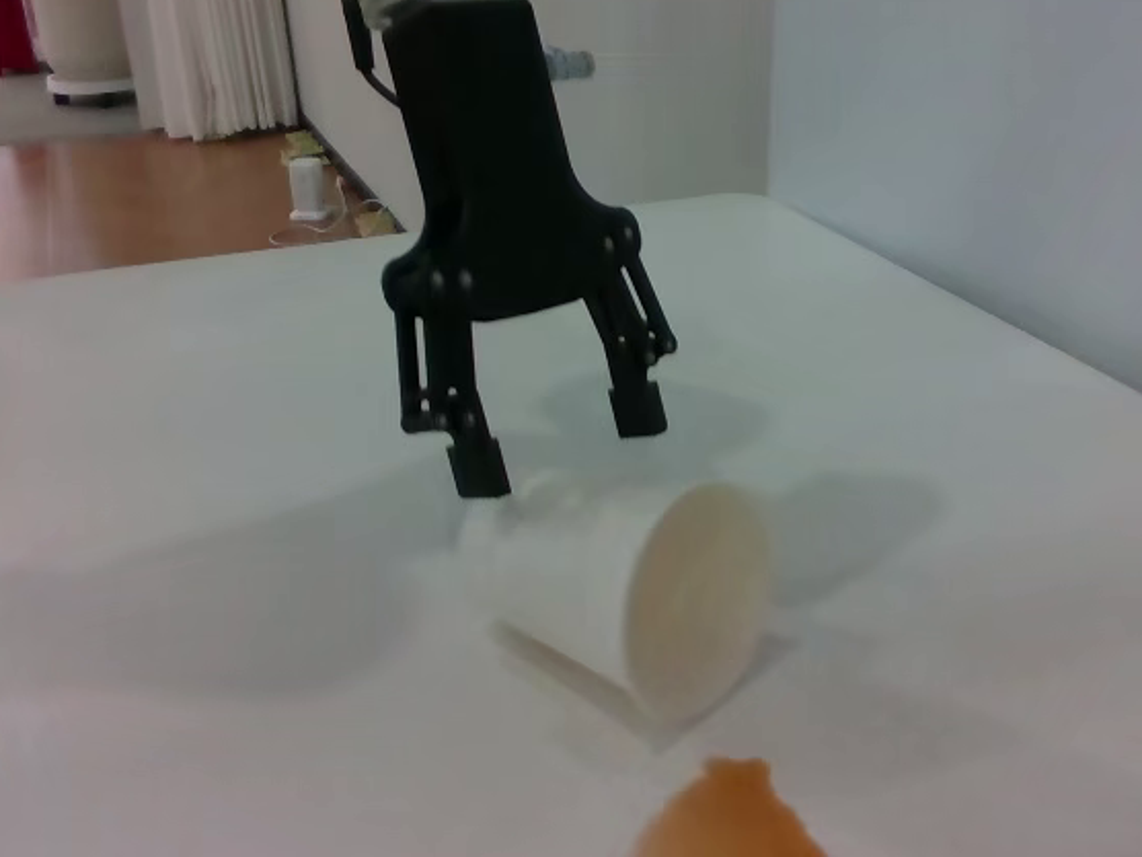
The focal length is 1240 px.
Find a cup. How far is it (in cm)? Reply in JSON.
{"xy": [641, 580], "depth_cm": 34.6}
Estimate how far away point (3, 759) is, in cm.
35.1
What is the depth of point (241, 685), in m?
0.381
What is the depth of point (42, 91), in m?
3.337
